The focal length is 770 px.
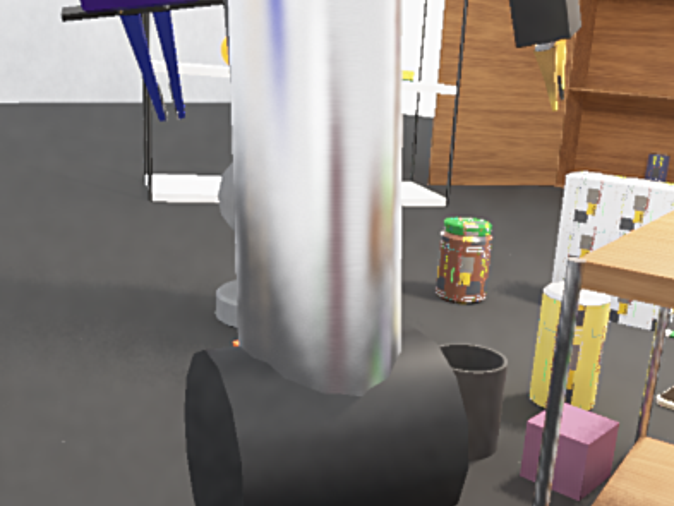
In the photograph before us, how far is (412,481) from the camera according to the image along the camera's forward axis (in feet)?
1.219

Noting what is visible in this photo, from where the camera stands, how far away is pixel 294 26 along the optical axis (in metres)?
0.348

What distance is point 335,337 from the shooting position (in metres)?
0.362

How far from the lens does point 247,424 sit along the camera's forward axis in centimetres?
34.4

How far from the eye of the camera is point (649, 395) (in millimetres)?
655

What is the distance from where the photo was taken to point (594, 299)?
714mm

